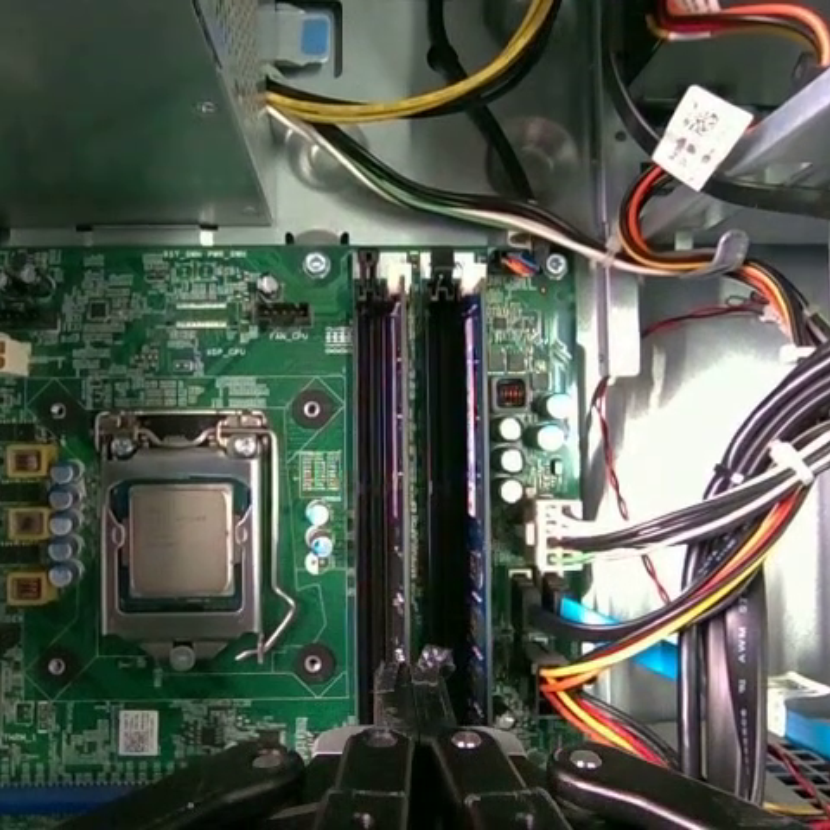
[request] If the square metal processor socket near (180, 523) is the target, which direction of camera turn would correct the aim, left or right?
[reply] left
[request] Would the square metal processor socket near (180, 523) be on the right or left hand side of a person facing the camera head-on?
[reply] right
